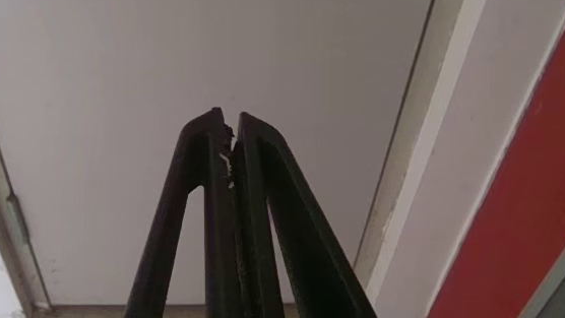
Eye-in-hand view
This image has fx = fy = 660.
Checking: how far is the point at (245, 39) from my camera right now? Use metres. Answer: 0.736
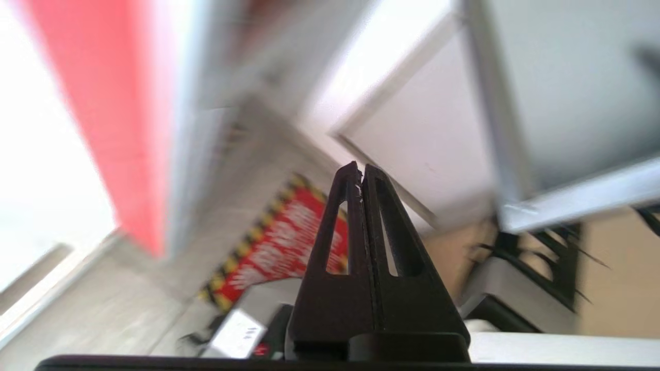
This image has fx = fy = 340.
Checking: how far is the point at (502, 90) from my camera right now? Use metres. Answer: 0.410
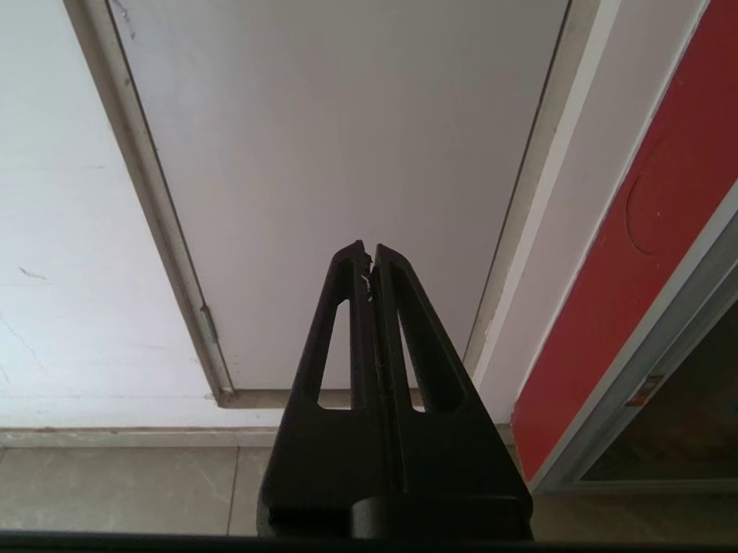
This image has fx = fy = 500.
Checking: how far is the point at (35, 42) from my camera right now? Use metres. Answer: 0.521
